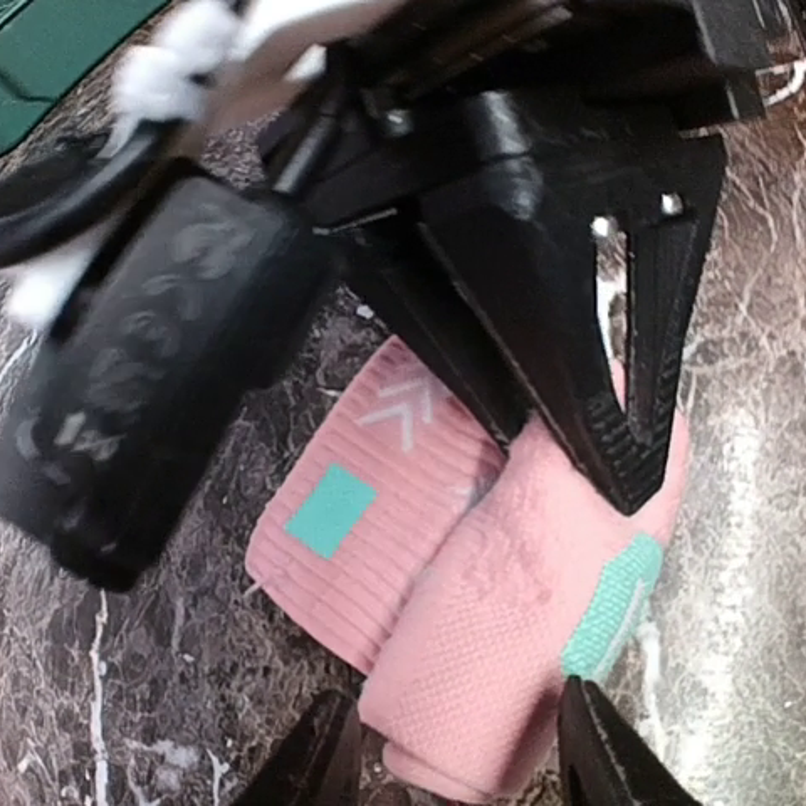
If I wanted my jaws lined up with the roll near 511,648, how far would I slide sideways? right: 10 millimeters
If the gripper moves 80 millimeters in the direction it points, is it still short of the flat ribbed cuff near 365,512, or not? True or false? false
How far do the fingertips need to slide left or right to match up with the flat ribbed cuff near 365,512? left: 22 millimeters
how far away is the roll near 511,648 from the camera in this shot approximately 99 millimeters
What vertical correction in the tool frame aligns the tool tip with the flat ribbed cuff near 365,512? up: 4 millimeters
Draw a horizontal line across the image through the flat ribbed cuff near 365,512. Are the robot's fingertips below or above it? below
